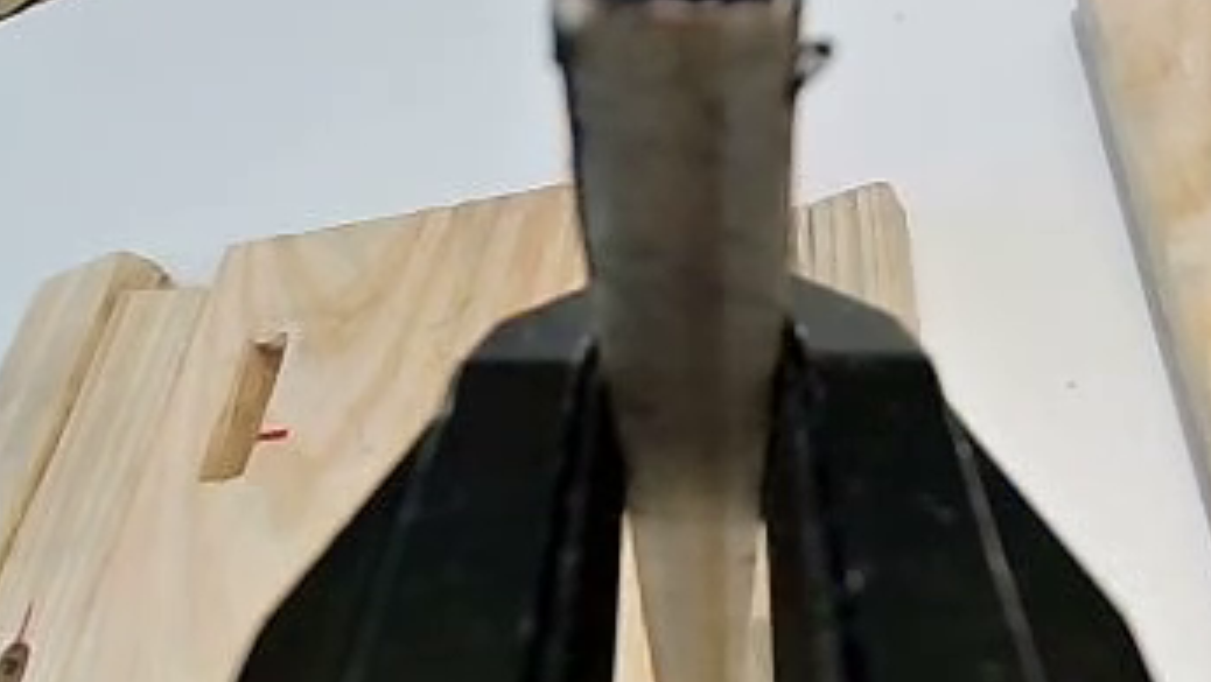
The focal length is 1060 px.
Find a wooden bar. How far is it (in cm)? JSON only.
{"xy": [673, 40], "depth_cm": 5.4}
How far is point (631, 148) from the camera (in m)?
0.062
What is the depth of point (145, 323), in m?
0.279
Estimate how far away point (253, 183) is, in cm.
33.7
